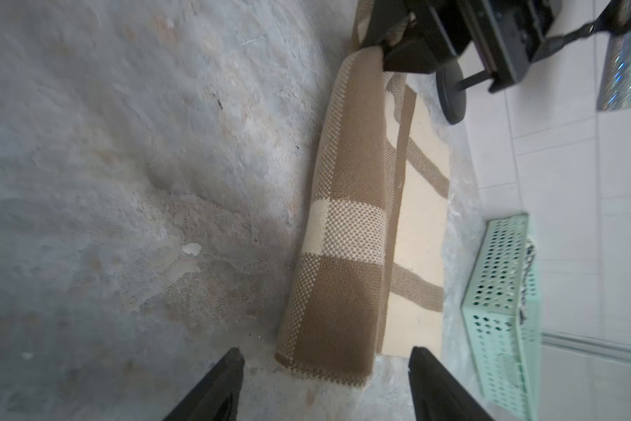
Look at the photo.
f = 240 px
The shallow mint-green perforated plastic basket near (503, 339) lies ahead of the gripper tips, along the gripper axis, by 8.0 inches.
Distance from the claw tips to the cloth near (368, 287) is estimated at 1.9 inches.
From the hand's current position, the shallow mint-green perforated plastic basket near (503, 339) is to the right.
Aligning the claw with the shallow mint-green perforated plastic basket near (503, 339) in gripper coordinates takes 11.3 inches right and 10.0 inches down.
